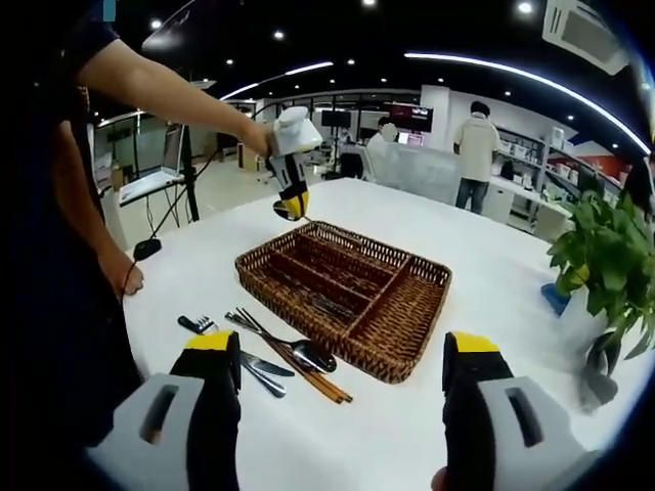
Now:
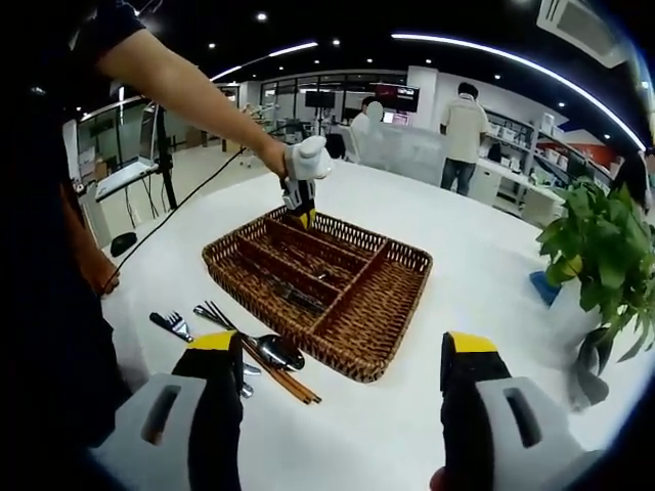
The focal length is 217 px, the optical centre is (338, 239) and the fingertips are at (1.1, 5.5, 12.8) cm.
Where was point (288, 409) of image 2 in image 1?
[319, 408]
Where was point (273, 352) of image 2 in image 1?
[306, 356]
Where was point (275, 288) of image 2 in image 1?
[307, 298]
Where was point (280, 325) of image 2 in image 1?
[314, 331]
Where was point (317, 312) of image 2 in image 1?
[348, 320]
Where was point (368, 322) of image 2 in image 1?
[395, 329]
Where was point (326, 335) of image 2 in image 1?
[358, 340]
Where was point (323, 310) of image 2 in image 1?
[356, 317]
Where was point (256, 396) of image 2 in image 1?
[289, 396]
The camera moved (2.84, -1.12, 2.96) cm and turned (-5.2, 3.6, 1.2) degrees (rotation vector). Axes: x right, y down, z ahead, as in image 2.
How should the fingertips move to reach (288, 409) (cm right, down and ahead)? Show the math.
Match in image 1: (319, 408)
Lens distortion: too large to triangulate
Depth by eye ≈ 19.1 cm
Right of the camera ≈ -5.9 cm
Down from the camera ≈ 20.0 cm
Offset = (right, down, depth) − fingertips = (-5.9, 20.0, 19.1) − (1.1, 5.5, 12.8) = (-7.0, 14.5, 6.3) cm
Would the fingertips close on that exact spot? no
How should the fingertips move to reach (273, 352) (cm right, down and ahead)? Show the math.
Match in image 1: (306, 356)
Lens distortion: too large to triangulate
Depth by eye ≈ 24.8 cm
Right of the camera ≈ -8.5 cm
Down from the camera ≈ 14.9 cm
Offset = (right, down, depth) − fingertips = (-8.5, 14.9, 24.8) − (1.1, 5.5, 12.8) = (-9.6, 9.4, 12.0) cm
Would the fingertips close on that exact spot? no
